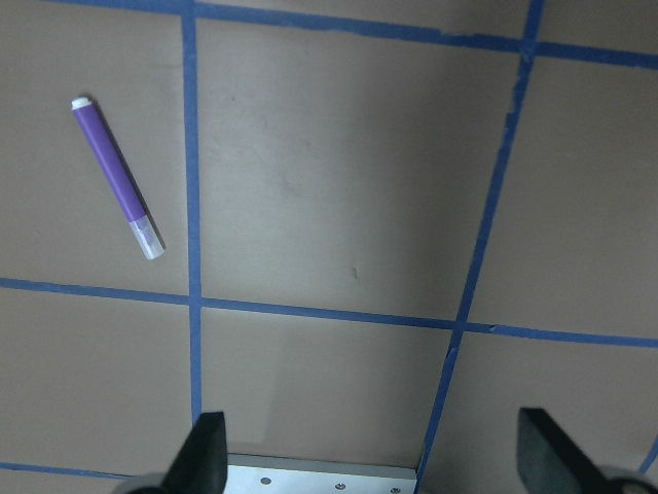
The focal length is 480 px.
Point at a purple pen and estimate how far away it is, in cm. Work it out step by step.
Location: (85, 112)
Endpoints: (78, 97), (157, 257)
Apparent span = sqrt((157 - 78)**2 + (257 - 97)**2) = 178 px
Physical span ~ 13.5 cm
Distance = focal length * physical span / apparent span = 480 * 13.5 / 178 = 36.4 cm
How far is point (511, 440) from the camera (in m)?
0.505
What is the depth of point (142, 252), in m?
0.410
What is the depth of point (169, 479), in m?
0.111
